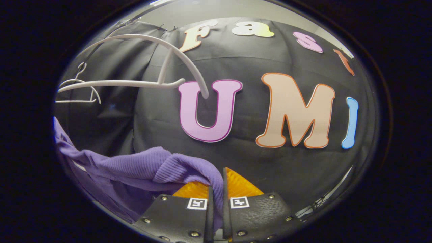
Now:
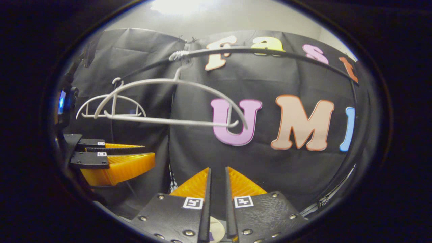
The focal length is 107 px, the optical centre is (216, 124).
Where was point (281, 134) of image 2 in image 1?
[270, 125]
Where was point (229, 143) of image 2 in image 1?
[200, 139]
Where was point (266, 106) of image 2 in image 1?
[248, 88]
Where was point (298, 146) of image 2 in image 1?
[294, 143]
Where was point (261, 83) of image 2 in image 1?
[242, 61]
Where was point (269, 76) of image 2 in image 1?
[252, 53]
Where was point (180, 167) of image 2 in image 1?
hidden
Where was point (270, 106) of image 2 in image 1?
[254, 89]
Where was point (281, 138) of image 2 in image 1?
[271, 131]
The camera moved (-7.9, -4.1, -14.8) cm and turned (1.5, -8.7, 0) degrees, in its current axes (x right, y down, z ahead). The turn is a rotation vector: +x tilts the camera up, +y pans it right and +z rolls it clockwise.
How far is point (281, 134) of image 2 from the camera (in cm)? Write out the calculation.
In image 1: (270, 125)
Lens distortion: too large to triangulate
Estimated depth ≈ 45.9 cm
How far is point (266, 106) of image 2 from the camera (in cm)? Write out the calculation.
In image 1: (248, 88)
Lens distortion: too large to triangulate
Estimated depth ≈ 50.1 cm
